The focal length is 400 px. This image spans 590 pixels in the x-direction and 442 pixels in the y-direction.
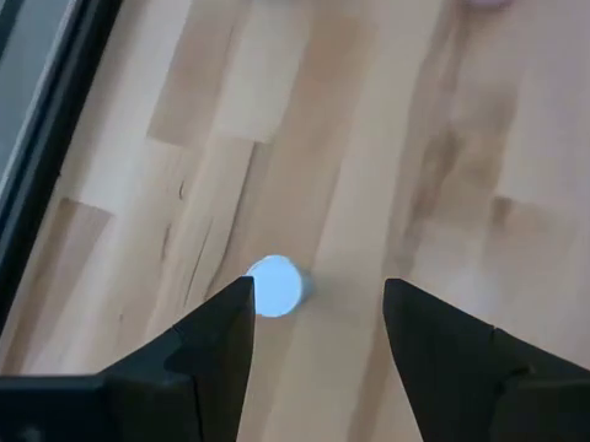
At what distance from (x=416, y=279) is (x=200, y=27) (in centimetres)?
21.4

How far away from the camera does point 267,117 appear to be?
0.824 ft

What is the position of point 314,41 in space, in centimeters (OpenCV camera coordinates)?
(1.2, -11.5, 25.5)

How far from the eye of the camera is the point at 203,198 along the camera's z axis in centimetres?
24.9

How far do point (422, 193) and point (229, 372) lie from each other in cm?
18.2

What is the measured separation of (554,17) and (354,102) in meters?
0.125

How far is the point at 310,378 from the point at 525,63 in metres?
0.220

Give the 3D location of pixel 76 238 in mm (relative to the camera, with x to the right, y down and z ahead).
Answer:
(-143, 12, 256)

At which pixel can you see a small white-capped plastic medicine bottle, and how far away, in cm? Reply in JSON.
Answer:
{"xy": [278, 285], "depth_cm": 17.2}

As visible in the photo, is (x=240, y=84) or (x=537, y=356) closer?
(x=537, y=356)

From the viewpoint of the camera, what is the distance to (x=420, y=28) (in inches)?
9.68

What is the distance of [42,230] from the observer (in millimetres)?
260

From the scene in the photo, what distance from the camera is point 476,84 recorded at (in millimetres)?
236

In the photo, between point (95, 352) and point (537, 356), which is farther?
point (95, 352)

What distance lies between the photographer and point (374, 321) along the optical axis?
0.223 m

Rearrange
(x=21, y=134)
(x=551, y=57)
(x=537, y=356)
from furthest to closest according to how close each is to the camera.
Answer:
(x=21, y=134), (x=551, y=57), (x=537, y=356)

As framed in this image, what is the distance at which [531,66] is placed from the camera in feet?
0.764

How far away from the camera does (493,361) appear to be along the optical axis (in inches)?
2.48
